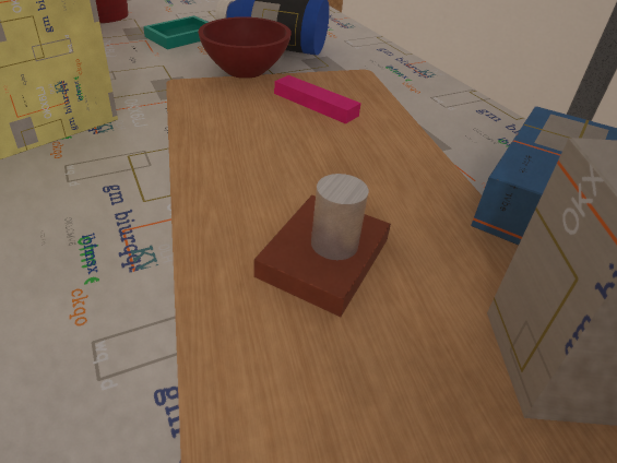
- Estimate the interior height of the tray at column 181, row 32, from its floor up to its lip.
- 0.8 cm
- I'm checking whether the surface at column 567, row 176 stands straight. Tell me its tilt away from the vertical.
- 0 deg
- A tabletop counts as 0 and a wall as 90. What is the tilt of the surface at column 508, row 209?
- 90 deg
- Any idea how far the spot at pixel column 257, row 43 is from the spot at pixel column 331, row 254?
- 32.9 cm
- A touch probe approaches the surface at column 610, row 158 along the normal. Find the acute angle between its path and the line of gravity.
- 0 deg
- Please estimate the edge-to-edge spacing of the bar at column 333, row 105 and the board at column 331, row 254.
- 12.9 cm
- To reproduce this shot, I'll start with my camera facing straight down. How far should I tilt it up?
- 49 deg
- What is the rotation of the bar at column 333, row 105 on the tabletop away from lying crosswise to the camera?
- 39 deg
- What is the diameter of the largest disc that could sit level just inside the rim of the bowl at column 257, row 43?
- 8.4 cm
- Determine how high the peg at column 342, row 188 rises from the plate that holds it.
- 3.9 cm
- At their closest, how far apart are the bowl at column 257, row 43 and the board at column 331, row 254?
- 19.7 cm
